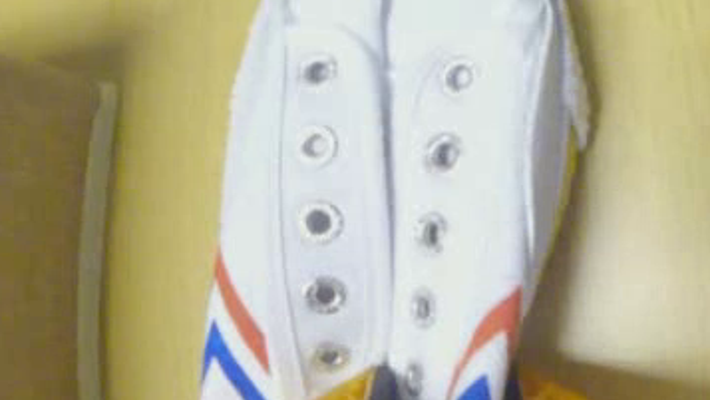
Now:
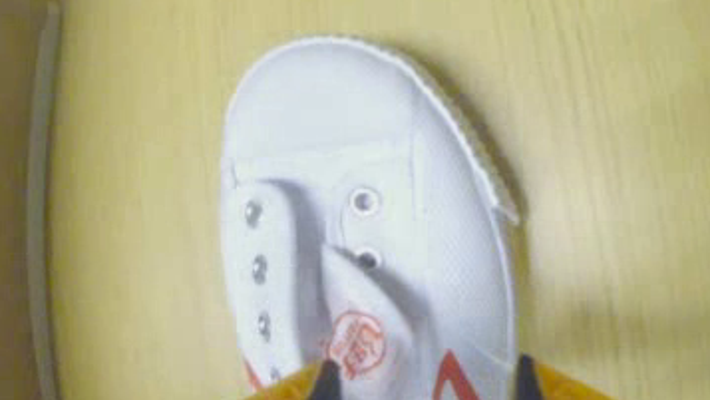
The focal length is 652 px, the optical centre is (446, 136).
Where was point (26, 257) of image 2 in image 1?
[79, 392]
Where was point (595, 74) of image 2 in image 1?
out of view
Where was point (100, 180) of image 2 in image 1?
[167, 313]
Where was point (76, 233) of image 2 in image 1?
[139, 371]
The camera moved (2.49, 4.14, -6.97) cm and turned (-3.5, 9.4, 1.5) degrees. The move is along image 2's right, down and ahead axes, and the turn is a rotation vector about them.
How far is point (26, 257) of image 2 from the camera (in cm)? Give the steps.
Match in image 1: (79, 392)
Lens distortion: too large to triangulate
Estimated depth ≈ 25.9 cm
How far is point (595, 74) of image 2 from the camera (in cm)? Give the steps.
Match in image 1: out of view, so can't triangulate
Estimated depth ≈ 22.9 cm
